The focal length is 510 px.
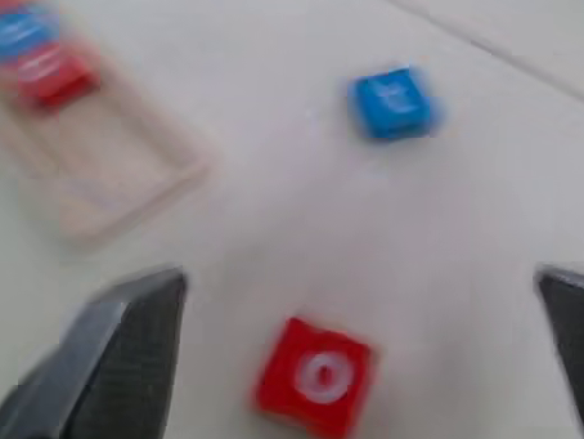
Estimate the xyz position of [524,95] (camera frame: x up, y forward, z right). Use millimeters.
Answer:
(52, 212, 97)

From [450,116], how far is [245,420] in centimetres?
14.3

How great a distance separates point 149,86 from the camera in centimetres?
21.5

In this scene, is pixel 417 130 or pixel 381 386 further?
pixel 417 130

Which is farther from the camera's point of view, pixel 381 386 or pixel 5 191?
pixel 5 191

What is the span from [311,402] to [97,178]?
0.385 ft

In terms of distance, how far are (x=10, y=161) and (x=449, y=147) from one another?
169 mm

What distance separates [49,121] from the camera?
0.205 metres

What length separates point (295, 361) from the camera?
0.135 meters

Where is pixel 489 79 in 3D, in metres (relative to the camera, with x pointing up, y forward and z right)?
(0.060, 0.217, 0.085)

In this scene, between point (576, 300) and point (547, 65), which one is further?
point (547, 65)

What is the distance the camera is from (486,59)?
224 millimetres

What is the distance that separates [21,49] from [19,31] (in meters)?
0.011

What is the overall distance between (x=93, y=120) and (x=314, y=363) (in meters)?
0.136

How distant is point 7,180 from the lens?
0.626 feet

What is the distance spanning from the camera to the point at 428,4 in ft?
0.811

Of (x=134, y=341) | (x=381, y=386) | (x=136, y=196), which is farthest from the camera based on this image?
(x=136, y=196)

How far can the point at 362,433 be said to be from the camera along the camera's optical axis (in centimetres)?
12.6

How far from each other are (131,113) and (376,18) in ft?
0.400

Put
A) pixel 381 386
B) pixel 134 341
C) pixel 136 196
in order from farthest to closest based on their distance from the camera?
pixel 136 196 → pixel 381 386 → pixel 134 341

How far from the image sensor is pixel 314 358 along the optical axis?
5.32 inches

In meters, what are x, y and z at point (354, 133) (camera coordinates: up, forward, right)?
(0.034, 0.201, 0.025)

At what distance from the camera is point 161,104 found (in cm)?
21.0
